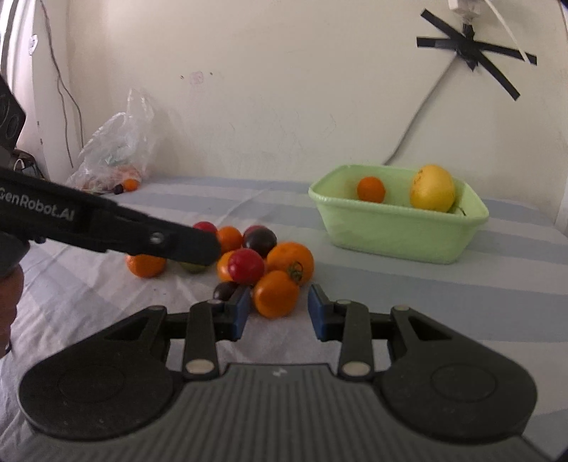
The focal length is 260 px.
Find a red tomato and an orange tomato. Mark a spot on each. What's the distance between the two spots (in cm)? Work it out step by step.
Red tomato: at (245, 265), depth ≈ 17.9 cm
Orange tomato: at (275, 294), depth ≈ 16.8 cm
Gap in the image plane ≈ 2.7 cm
Depth gap = 17.9 - 16.8 = 1.1 cm
Total distance = √(gap in the image plane² + depth gap²) = √(2.7² + 1.1²) = 2.9 cm
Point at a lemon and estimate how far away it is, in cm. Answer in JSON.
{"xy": [432, 189], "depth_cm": 25.7}
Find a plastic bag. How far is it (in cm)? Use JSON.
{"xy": [119, 153], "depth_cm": 50.0}
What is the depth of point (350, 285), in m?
0.200
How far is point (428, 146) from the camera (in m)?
0.364
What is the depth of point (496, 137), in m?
0.303
